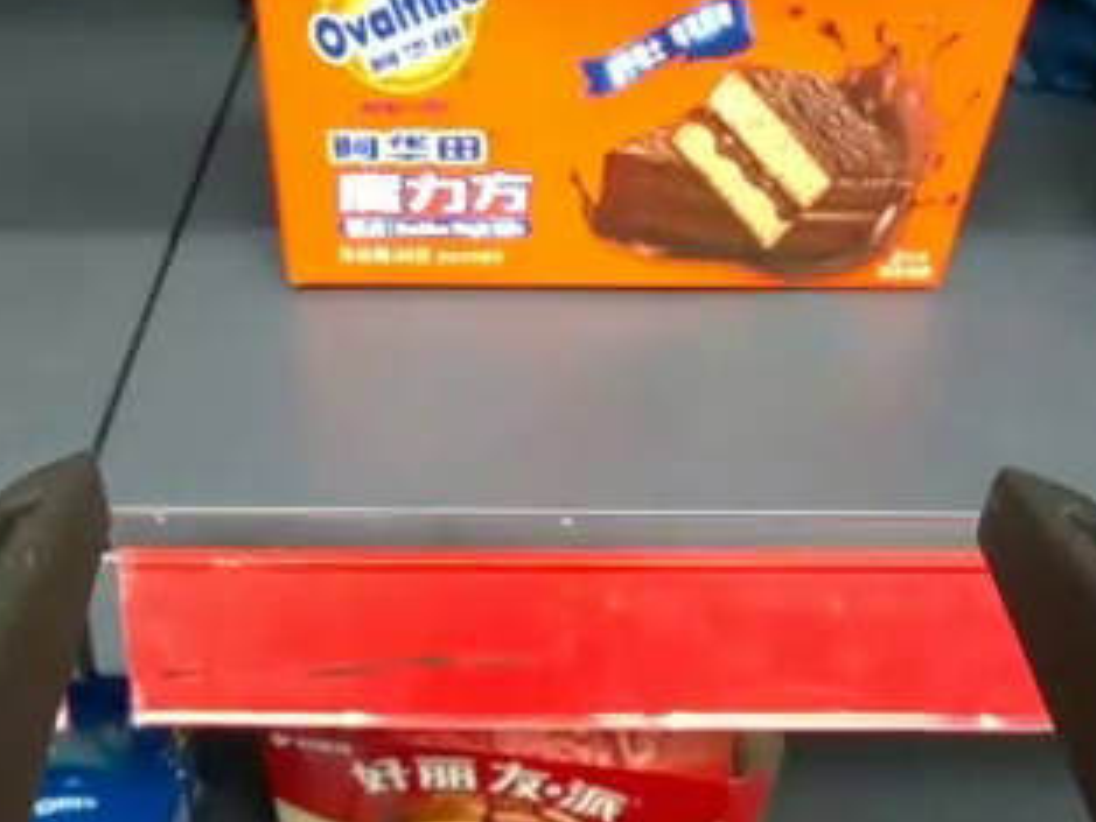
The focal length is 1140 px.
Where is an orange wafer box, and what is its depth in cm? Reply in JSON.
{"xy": [646, 89], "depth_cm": 26.8}
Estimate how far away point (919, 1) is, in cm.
25.3
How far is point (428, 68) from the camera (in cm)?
26.6
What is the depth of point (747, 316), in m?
0.295
